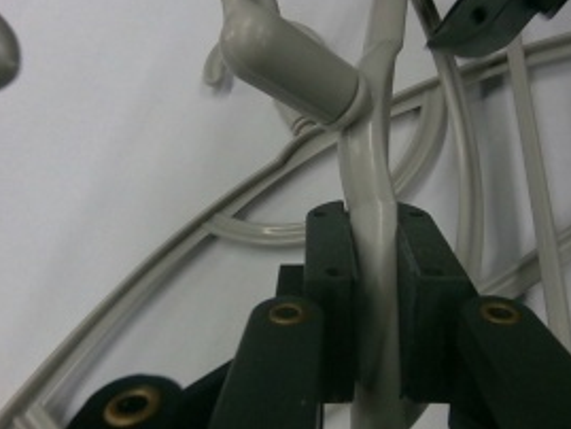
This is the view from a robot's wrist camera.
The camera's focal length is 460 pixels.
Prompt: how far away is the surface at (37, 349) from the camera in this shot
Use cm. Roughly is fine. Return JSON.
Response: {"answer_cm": 21}

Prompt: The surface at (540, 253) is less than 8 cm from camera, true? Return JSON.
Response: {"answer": false}

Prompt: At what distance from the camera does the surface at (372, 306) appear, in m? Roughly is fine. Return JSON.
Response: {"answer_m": 0.08}

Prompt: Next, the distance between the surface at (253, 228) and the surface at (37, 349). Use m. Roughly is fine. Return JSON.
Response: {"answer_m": 0.11}

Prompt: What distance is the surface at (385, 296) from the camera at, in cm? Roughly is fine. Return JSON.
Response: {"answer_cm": 8}

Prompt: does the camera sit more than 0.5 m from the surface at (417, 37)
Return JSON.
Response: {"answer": false}

